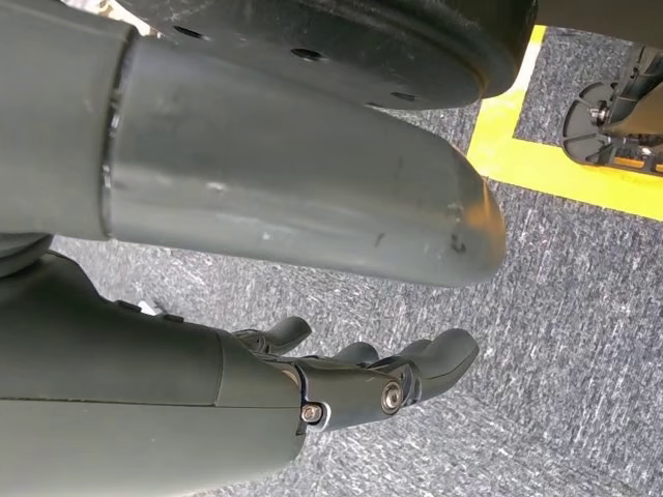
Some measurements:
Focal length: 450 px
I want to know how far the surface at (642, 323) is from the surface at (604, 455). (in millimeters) 182 millimeters.
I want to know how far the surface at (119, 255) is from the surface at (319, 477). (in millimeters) 1106 millimeters.
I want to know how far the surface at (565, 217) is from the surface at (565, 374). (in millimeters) 217 millimeters.
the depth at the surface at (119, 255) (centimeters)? 161.9 centimeters.
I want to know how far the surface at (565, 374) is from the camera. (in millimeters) 595 millimeters.
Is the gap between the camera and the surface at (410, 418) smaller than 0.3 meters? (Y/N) N.
